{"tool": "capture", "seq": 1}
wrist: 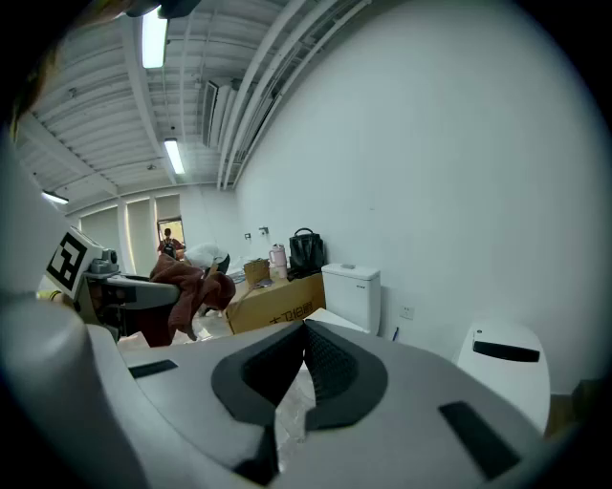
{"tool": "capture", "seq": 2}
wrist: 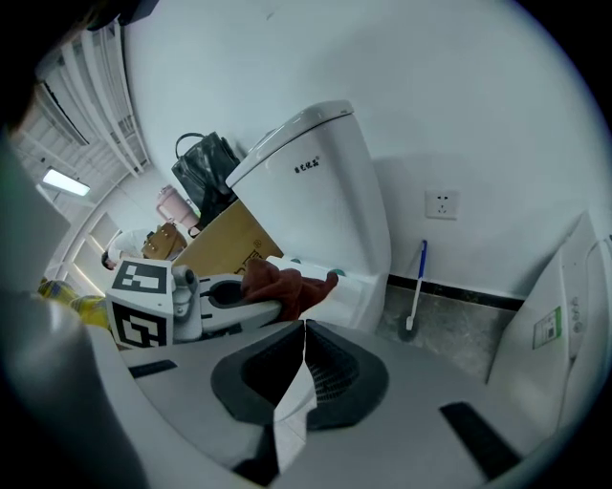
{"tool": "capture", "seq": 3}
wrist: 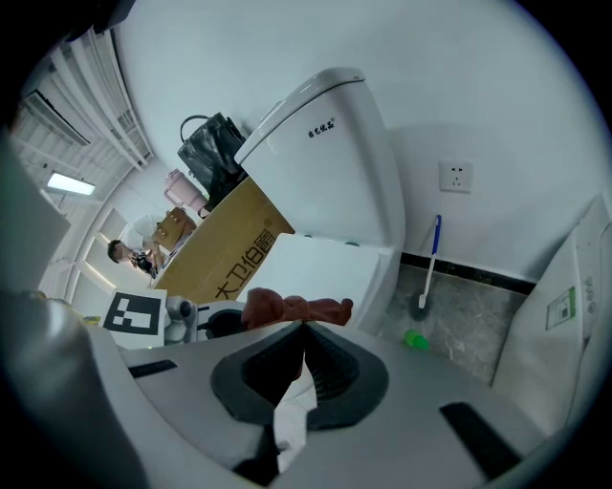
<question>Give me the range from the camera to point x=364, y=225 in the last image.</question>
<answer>About 0.28 metres.</answer>
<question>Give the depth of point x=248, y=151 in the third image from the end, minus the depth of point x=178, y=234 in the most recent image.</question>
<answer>1.54 metres.</answer>
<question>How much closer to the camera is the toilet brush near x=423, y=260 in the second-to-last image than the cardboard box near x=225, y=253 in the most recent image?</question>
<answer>0.10 metres.</answer>
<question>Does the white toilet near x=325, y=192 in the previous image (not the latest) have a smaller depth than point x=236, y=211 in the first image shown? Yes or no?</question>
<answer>Yes.</answer>
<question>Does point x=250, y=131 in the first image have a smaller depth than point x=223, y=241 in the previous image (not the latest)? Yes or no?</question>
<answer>No.</answer>
